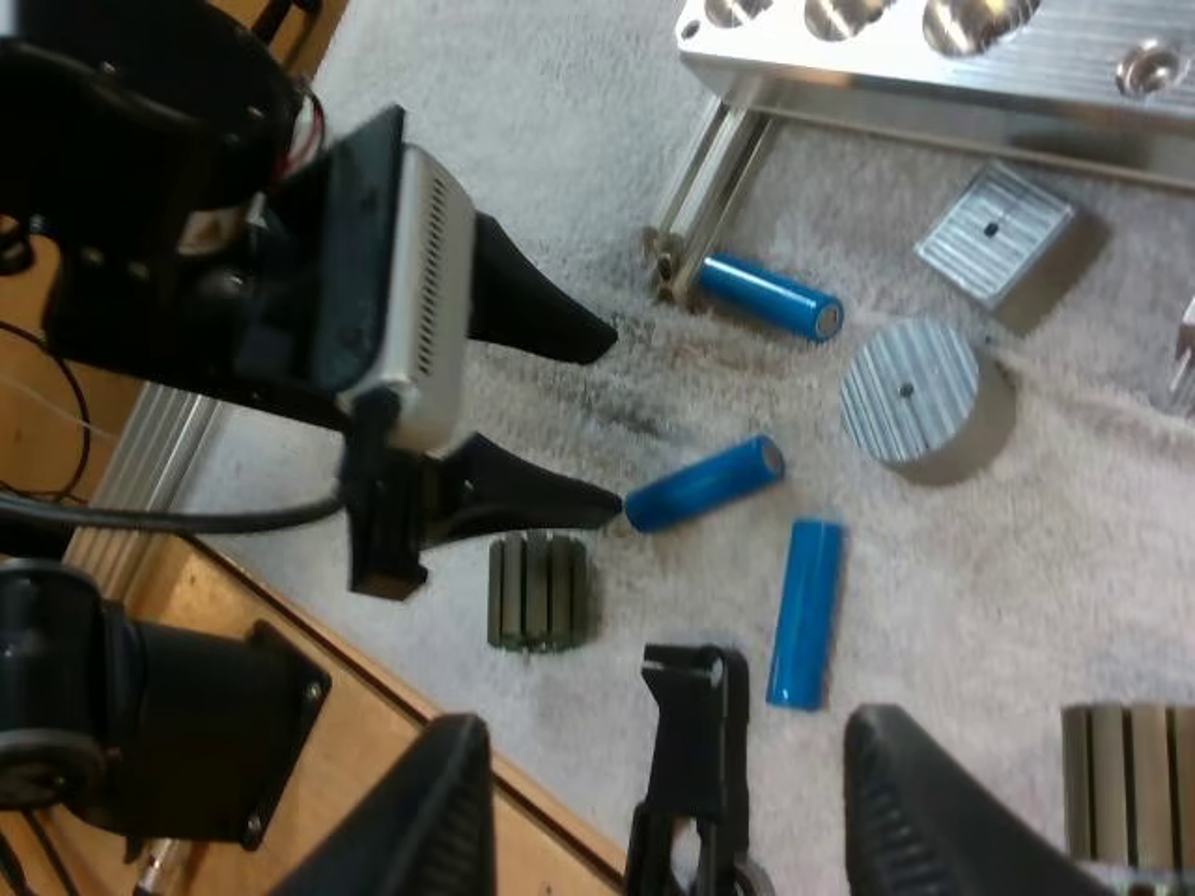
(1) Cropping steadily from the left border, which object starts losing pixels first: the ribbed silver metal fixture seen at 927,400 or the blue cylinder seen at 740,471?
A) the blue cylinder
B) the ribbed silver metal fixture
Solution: A) the blue cylinder
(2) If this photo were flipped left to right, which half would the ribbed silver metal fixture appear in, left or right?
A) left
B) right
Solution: A) left
